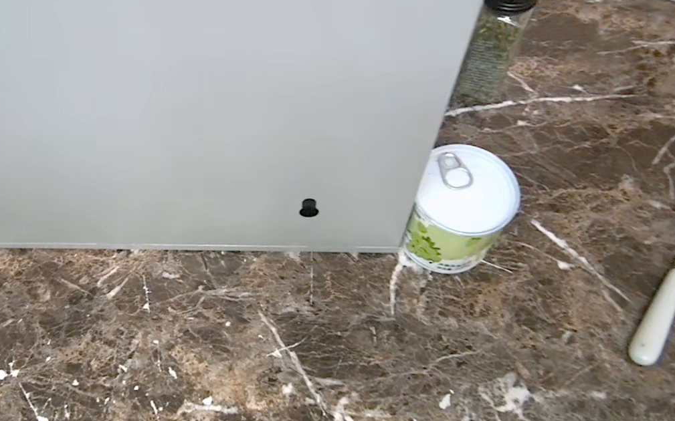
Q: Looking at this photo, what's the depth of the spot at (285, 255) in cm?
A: approximately 38.9 centimeters
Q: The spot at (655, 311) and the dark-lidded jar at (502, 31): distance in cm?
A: approximately 23.4 centimeters
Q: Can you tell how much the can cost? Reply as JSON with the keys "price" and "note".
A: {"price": null, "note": "The price can't be told from the photo."}
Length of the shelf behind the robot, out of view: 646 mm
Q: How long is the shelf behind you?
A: It is 646 mm long.
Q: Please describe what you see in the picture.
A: A brown marbled surface with white veins holds a large pale grey panel or box, a can with a pull ring and a green label, a clear container of green flakes with a black lid, and part of a white rounded handle-like object at the right edge.
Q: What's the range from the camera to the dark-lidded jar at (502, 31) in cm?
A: approximately 42.3 centimeters
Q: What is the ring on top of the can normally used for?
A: It is pulled to open the can's lid.
